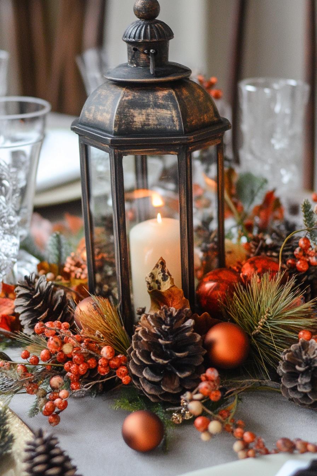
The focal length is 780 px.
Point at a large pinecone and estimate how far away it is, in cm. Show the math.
Position in the image: (166, 354)
Endpoints: (162, 399), (169, 308)
Size in the image = √((169 - 162)² + (399 - 308)²) = 91 px
Actual size ≈ 9.0 cm
Depth = focal length · actual size / size in the image = 780 · 9.0 / 91 = 77.1 cm
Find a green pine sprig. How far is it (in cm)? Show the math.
Position in the image: (57, 249)
Endpoints: (57, 231), (57, 265)
Size in the image = 265 - 231 = 34 px
Actual size ≈ 4.5 cm
Depth = focal length · actual size / size in the image = 780 · 4.5 / 34 = 103.2 cm
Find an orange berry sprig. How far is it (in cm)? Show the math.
Position in the image: (71, 366)
Endpoints: (26, 388), (121, 354)
Size in the image = √((121 - 26)² + (388 - 354)²) = 101 px
Actual size ≈ 10.3 cm
Depth = focal length · actual size / size in the image = 780 · 10.3 / 101 = 79.5 cm
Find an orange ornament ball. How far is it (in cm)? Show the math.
Position in the image: (226, 345)
Endpoints: (221, 322), (232, 368)
Size in the image = √((232 - 221)² + (368 - 322)²) = 47 px
Actual size ≈ 4.8 cm
Depth = focal length · actual size / size in the image = 780 · 4.8 / 47 = 79.7 cm
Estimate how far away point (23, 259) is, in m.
1.059
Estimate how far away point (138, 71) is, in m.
0.817
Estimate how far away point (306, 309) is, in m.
0.809
